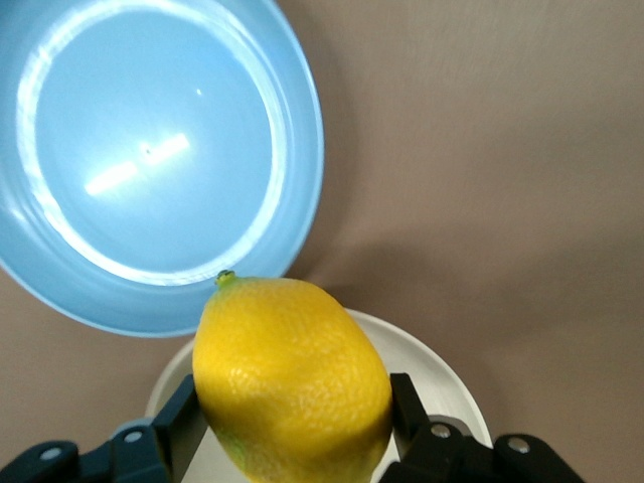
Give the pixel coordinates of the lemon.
<289, 378>
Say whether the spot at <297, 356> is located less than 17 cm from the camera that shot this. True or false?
true
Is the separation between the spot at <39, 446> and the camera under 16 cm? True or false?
true
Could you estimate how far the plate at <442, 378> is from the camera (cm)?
around 18.0 cm
